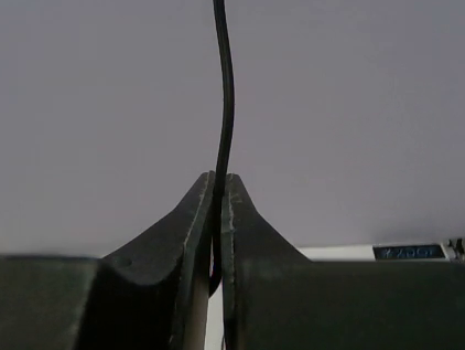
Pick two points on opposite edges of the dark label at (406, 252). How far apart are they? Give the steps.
Physical span ≈ 10.8 cm
Endpoints: (375, 253), (442, 251)
Span in pixels = √((442 − 375)² + (253 − 251)²) = 67 px
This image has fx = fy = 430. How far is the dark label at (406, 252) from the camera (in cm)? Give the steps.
Depth = focal length × physical span ÷ span in pixels = 430 × 10.8 ÷ 67 = 69.3 cm
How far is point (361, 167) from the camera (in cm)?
65.2
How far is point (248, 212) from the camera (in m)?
0.11
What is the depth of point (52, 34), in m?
0.57
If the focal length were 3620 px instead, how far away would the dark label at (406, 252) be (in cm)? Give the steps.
Depth = focal length × physical span ÷ span in pixels = 3620 × 10.8 ÷ 67 = 583.5 cm
